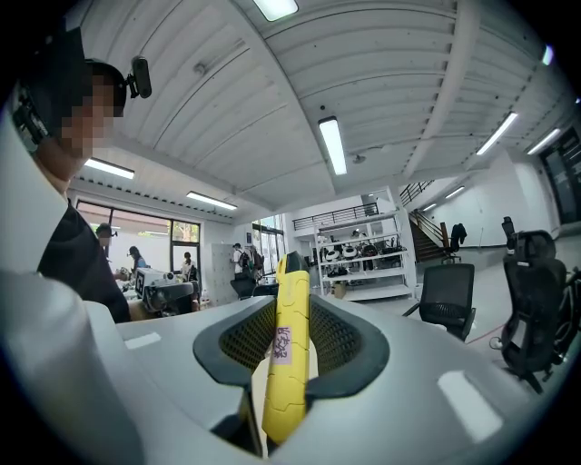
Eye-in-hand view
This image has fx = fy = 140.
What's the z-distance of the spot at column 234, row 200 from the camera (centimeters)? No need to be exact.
approx. 345 cm
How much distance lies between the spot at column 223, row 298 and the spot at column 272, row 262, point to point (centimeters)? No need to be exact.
approx. 316 cm
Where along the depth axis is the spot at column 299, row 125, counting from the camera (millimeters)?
approx. 1531 mm
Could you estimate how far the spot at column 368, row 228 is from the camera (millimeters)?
approx. 7060 mm
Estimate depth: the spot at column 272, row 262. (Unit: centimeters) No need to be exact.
approx. 652 cm
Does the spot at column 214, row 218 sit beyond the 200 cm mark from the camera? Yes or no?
yes
